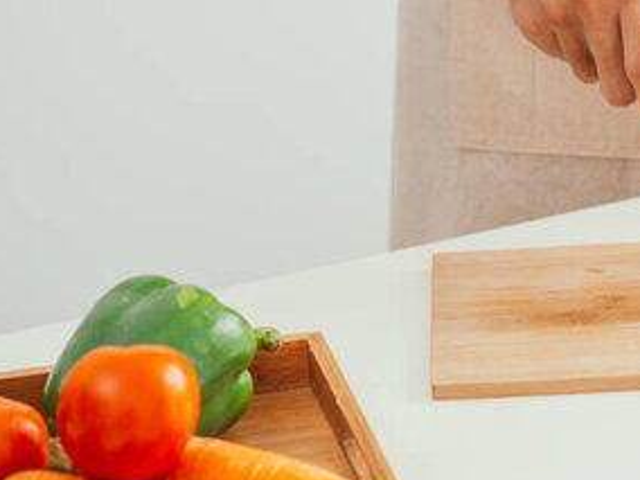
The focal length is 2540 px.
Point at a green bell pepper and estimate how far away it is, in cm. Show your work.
Pixel: (176, 332)
Opposite edges: (82, 323), (276, 348)
Size in the image = √((276 - 82)² + (348 - 323)²) = 196 px
Real size ≈ 9.5 cm
Distance from the camera = focal length × real size / size in the image = 2540 × 9.5 / 196 = 123.1 cm
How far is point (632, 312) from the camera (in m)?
1.419
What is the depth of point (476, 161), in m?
1.749
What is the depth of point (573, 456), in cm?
126.3
